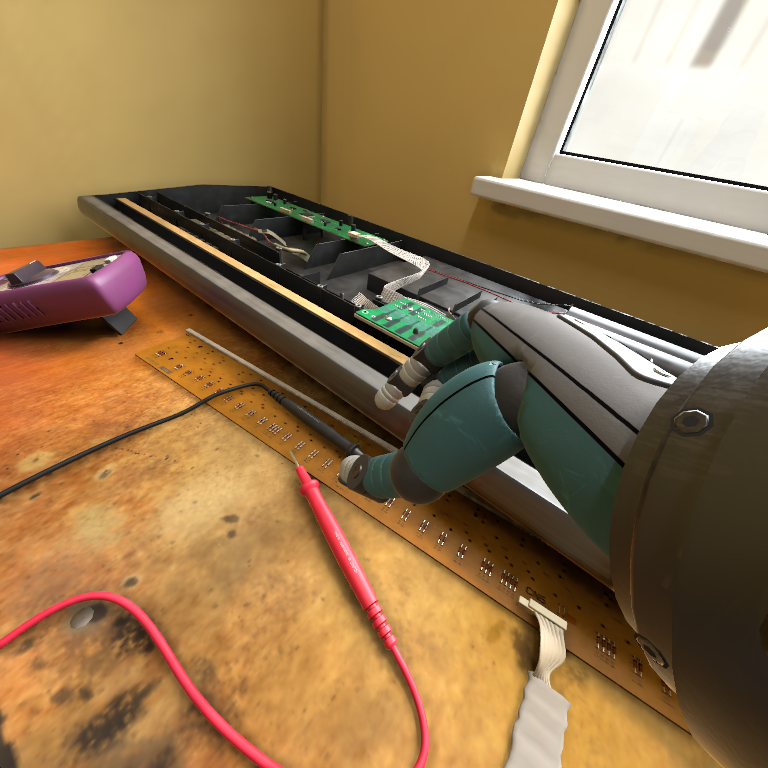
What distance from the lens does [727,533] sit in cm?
3.0

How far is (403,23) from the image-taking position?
0.57 metres

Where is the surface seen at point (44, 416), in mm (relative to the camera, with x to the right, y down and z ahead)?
(-248, 24, 232)

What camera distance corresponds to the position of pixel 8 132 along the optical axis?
431 mm

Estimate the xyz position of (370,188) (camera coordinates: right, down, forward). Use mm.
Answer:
(-32, -467, 760)

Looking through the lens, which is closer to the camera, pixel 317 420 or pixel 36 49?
pixel 317 420

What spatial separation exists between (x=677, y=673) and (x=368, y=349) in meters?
0.26

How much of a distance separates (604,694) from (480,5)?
826mm

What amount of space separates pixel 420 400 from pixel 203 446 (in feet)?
0.58

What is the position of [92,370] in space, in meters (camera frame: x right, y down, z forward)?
(-0.251, -0.012, 0.274)

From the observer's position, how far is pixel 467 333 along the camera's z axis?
0.12m

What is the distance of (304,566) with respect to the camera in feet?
0.59

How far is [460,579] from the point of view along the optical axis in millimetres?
186

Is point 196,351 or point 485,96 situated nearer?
point 196,351

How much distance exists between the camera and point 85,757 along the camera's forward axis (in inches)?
4.70

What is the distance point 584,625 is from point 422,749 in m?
0.10

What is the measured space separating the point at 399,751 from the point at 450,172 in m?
0.77

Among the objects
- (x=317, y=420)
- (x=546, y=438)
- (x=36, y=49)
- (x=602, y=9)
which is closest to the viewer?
(x=546, y=438)

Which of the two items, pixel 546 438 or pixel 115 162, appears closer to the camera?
pixel 546 438

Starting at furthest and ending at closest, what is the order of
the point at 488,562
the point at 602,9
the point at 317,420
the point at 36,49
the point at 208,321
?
the point at 602,9
the point at 36,49
the point at 208,321
the point at 317,420
the point at 488,562

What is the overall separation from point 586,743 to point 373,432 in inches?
7.79

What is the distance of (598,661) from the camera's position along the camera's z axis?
6.39 inches

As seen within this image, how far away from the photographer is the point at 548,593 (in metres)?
0.18
